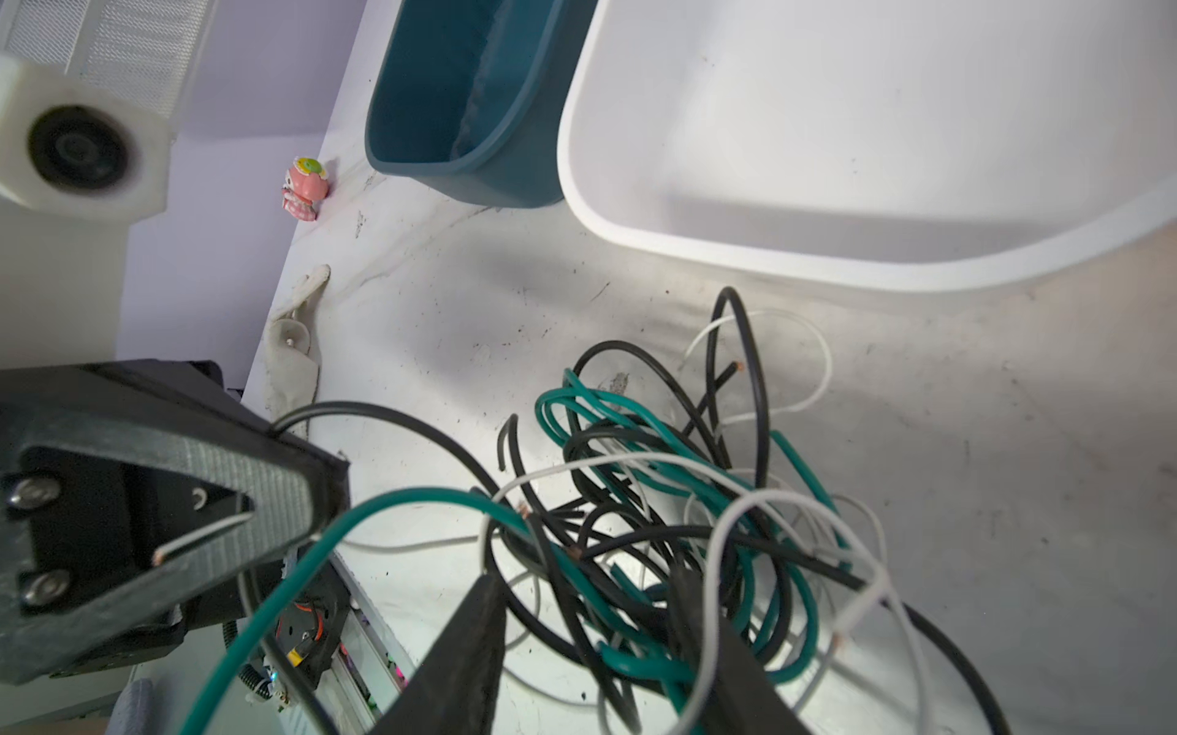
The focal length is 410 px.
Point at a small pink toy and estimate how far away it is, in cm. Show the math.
Position in the image: (308, 187)
Endpoints: (292, 214), (317, 160)
Size in the image = sqrt((317 - 292)^2 + (214 - 160)^2) = 60 px
Actual size ≈ 6.2 cm
Depth = focal length * actual size / size in the image = 410 * 6.2 / 60 = 42.4 cm
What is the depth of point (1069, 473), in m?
0.112
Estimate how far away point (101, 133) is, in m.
0.109
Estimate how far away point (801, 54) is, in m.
0.172
